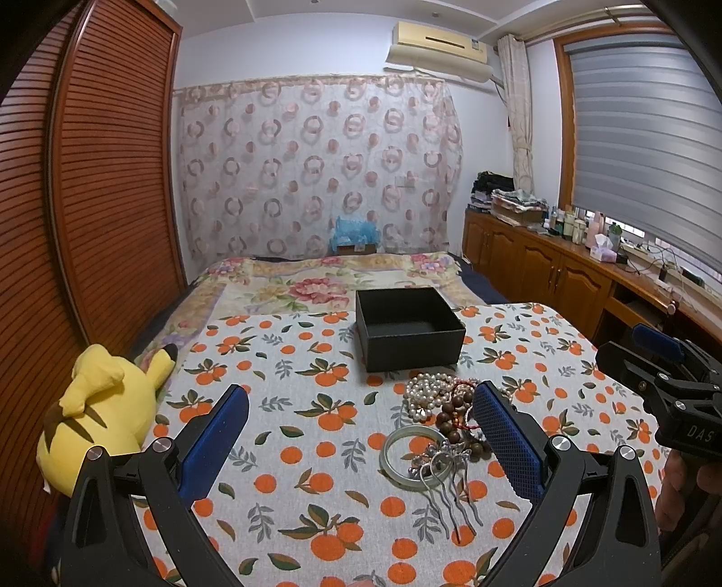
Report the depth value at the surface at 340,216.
2.138 metres.
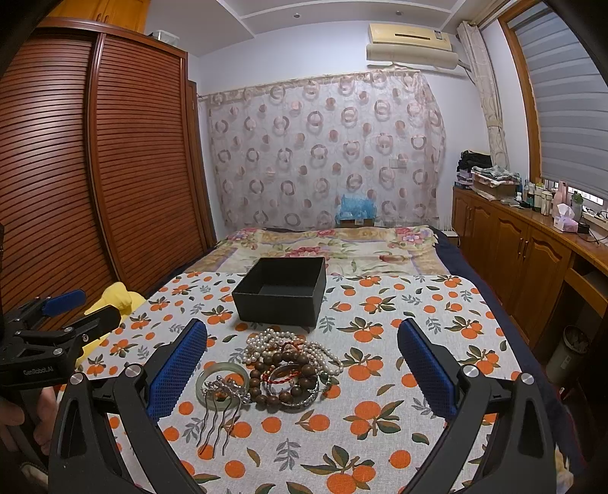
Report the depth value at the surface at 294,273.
0.445 metres.
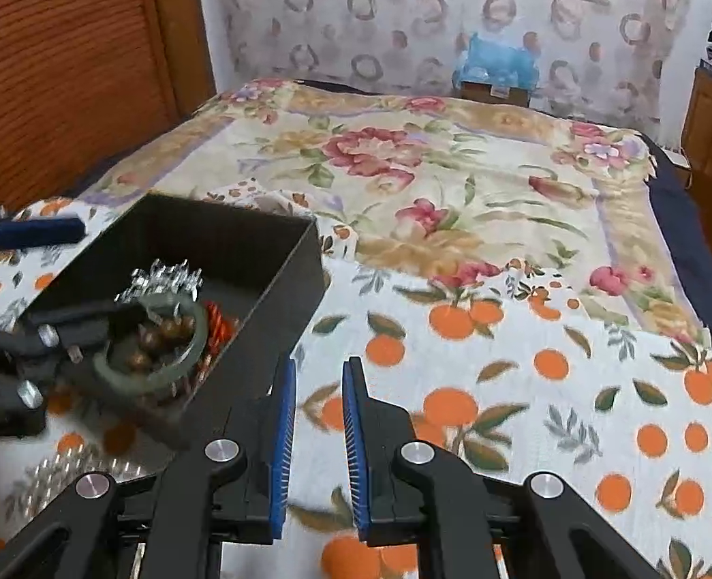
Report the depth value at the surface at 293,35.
1.820 metres.
